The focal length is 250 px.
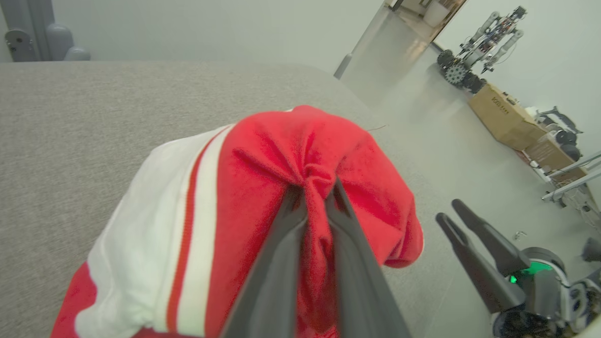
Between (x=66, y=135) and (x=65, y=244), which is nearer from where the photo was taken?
(x=65, y=244)

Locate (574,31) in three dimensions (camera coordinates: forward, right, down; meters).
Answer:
(2.139, 2.650, -1.341)

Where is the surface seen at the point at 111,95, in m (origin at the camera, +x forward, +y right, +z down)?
(0.238, -0.182, -0.071)

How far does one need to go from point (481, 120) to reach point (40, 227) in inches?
107.97

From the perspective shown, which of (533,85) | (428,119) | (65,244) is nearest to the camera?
(65,244)

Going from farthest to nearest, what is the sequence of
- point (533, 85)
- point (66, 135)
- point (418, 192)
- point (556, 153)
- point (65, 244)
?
point (533, 85)
point (556, 153)
point (418, 192)
point (66, 135)
point (65, 244)

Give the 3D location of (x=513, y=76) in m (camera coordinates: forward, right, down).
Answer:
(2.532, 2.311, -1.001)

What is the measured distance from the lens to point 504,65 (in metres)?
2.560

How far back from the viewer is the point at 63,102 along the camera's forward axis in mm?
215

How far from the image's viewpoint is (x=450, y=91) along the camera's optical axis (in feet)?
7.824

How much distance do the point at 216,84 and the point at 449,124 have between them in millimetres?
1929

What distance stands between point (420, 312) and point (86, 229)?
0.337 m

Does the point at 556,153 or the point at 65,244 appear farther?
the point at 556,153

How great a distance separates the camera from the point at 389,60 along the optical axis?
212.2 cm

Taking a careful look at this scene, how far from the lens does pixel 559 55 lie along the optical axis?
7.411 ft

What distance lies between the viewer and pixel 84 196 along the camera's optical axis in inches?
7.19

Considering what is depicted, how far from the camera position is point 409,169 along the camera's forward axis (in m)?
0.437

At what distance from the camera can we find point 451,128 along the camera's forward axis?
5.788ft

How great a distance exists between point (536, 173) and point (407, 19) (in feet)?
9.189

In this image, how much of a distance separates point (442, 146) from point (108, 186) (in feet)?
5.488

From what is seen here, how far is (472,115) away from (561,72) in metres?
1.154

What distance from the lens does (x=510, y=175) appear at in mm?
1730
